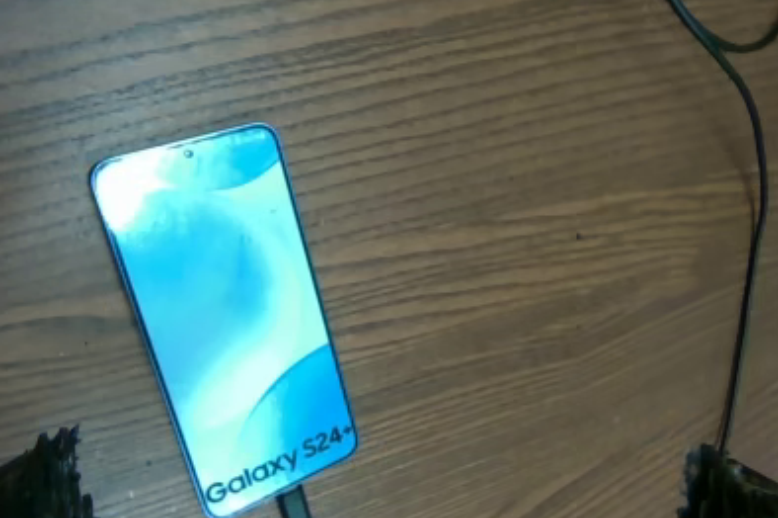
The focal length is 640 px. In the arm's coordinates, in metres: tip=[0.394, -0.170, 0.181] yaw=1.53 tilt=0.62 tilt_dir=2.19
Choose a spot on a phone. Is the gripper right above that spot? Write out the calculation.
Phone: at (196, 198)
Spot straight below the gripper: (158, 303)
Gap right in the image ≈ 0.015 m
Gap up in the image ≈ 0.041 m
Image right, in the arm's axes = (cos(yaw), sin(yaw)) = (cos(1.53), sin(1.53)) = (0.041, 0.999)
Image up, in the arm's axes = (-sin(yaw), cos(yaw)) = (-0.999, 0.041)
Move = gap right · image right + gap up · image up = 0.015 · (0.041, 0.999) + 0.041 · (-0.999, 0.041) = (-0.040, 0.017) m
New position = tip + move = (0.394, -0.170) + (-0.040, 0.017) = (0.354, -0.153) m
Distance to move = √((-0.040)² + 0.017²) = 0.043 m
Lined up (within 0.02 m)? 0.043 ≥ 0.02, so no
